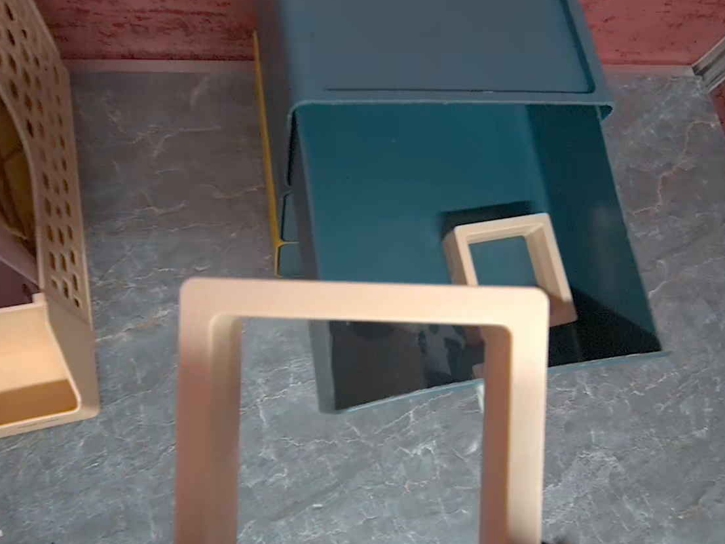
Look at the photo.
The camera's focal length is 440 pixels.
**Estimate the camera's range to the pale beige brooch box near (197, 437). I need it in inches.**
3.1

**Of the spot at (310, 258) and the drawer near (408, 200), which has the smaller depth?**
spot at (310, 258)

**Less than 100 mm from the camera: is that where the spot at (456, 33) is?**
nope

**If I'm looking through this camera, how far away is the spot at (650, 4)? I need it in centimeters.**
58.1

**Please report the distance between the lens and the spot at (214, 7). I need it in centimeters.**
46.5

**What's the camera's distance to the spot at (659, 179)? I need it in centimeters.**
57.8

